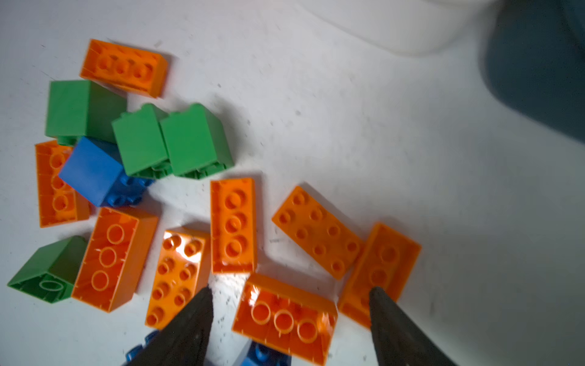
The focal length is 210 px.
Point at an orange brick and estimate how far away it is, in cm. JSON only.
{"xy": [287, 318], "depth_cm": 13.6}
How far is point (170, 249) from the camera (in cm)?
14.1
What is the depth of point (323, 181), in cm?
16.0
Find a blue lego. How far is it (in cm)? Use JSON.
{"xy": [92, 170], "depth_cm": 14.1}
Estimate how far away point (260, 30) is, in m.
0.17
